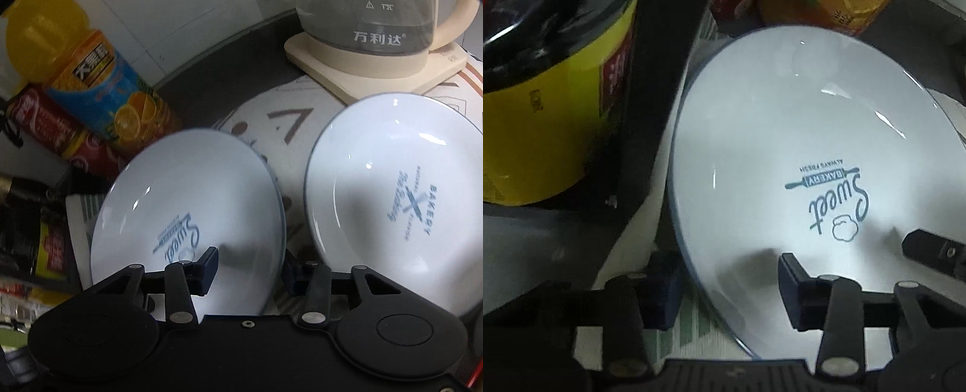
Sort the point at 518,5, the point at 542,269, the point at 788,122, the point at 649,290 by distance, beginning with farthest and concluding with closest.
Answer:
1. the point at 788,122
2. the point at 542,269
3. the point at 649,290
4. the point at 518,5

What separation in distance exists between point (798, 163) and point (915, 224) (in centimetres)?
9.2

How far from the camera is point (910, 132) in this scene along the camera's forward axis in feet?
0.711

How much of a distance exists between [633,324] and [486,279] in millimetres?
112

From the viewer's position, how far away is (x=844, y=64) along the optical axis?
0.205 meters

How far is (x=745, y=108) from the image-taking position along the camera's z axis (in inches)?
7.21

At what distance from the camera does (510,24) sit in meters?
0.065

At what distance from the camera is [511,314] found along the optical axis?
77 millimetres

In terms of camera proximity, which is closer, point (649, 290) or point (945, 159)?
point (649, 290)

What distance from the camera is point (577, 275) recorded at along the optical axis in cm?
15.6

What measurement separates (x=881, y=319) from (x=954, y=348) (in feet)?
0.118

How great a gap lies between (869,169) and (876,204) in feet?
0.075

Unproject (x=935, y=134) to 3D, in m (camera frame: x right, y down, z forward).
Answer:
(0.143, -0.040, 0.213)

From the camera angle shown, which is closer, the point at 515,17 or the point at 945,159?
the point at 515,17

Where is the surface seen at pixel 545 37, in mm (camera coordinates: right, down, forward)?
(-41, -36, 70)

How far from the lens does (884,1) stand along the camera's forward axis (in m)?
0.191

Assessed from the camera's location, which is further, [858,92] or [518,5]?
[858,92]

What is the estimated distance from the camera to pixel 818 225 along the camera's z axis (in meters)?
0.197

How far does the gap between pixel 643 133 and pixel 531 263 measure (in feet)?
0.345

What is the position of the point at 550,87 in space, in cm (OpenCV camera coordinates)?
(-4.4, -2.7, 8.1)

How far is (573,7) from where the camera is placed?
6.9 centimetres

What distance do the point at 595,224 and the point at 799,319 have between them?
10.5 cm

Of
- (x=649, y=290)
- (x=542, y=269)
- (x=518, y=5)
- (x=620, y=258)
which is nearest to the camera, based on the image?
(x=518, y=5)
